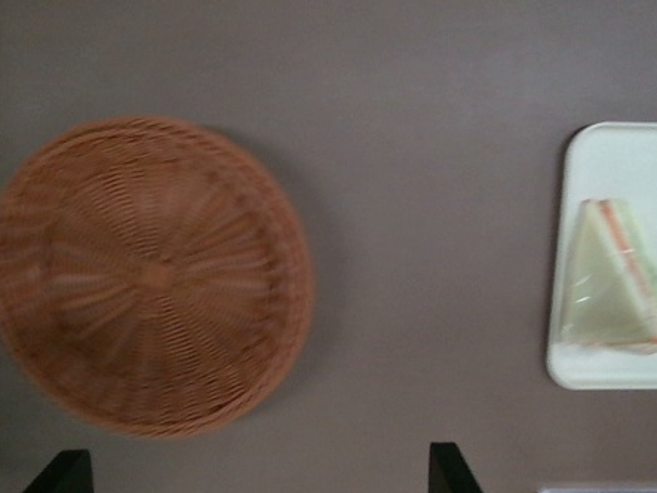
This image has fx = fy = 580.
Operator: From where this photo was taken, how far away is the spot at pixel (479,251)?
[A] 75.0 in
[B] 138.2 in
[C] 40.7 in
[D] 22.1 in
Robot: D
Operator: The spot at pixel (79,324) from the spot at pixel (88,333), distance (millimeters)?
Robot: 12 mm.
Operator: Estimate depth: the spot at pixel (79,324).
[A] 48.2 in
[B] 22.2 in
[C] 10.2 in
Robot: B
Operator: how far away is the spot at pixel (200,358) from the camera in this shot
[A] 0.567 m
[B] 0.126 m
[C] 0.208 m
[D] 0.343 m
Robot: A
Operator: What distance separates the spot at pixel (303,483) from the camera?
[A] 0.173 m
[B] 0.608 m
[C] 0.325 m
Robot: B
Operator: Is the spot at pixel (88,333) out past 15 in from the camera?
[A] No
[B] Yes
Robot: B
